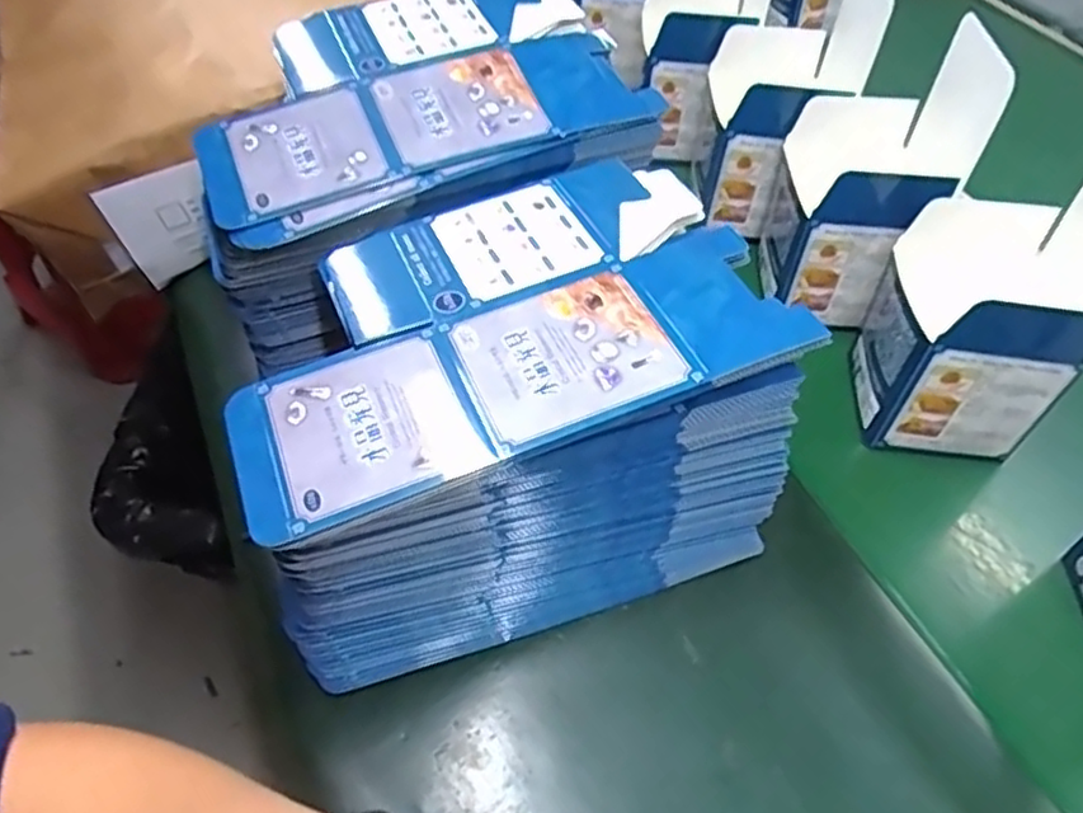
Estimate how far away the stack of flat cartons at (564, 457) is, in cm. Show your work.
Edge pixels: (246, 526), (829, 332)
Actual size ~ 31.7 cm
Apparent size = sqrt((829 - 246)**2 + (526 - 332)**2) = 614 px
Focal length ~ 790 px
Depth = focal length * actual size / apparent size = 790 * 31.7 / 614 = 40.8 cm
